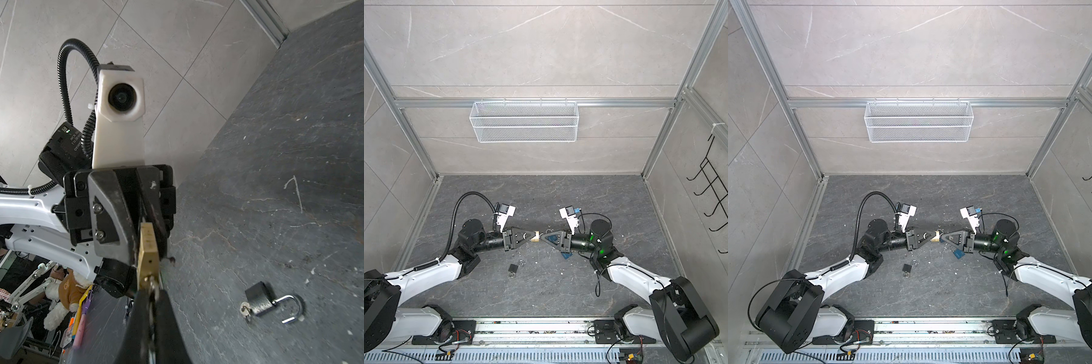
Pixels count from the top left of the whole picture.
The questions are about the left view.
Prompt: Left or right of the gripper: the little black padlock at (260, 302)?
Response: right

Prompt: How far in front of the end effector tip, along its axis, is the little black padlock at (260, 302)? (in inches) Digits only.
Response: 4.2

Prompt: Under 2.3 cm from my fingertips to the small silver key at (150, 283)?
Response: yes

